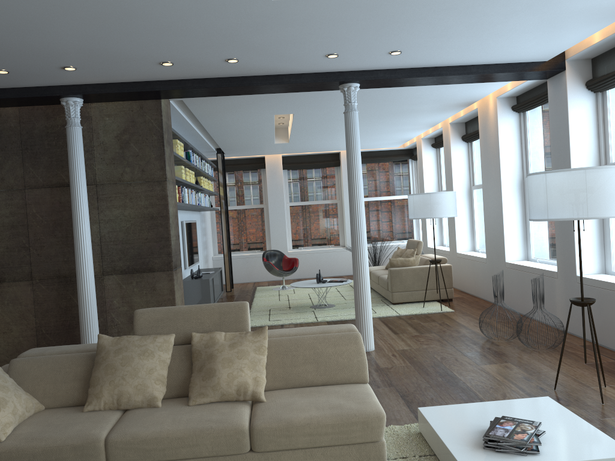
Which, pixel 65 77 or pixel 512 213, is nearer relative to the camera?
pixel 65 77

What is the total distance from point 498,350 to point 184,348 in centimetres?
342

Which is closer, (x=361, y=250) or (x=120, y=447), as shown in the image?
(x=120, y=447)

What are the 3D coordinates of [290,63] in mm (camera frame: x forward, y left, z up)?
(5176, 166, 1620)

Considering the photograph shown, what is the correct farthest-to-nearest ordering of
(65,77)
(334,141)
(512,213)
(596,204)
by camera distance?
(334,141)
(512,213)
(65,77)
(596,204)

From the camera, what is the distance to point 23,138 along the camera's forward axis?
19.1 feet

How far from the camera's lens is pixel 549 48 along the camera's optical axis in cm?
522

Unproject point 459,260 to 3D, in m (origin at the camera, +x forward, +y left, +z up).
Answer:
(9.47, -2.71, -0.53)

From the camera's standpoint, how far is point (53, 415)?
10.7 feet

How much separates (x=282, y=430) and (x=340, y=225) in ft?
34.0

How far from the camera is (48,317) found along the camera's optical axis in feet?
19.3

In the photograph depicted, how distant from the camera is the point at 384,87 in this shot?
5971mm

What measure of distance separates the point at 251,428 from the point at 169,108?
14.4 ft

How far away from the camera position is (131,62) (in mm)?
4794

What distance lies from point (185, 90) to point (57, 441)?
371cm

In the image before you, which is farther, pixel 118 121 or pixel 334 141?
pixel 334 141

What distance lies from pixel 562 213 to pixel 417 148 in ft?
26.5

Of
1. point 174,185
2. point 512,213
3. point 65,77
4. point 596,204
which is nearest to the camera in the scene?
point 596,204

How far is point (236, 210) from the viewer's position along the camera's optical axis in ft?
42.8

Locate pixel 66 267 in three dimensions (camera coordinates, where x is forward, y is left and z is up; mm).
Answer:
(5873, 2652, -407)

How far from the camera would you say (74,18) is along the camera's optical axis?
12.3 feet

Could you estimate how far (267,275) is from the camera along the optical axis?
41.9 feet

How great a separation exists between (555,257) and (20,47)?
630 centimetres
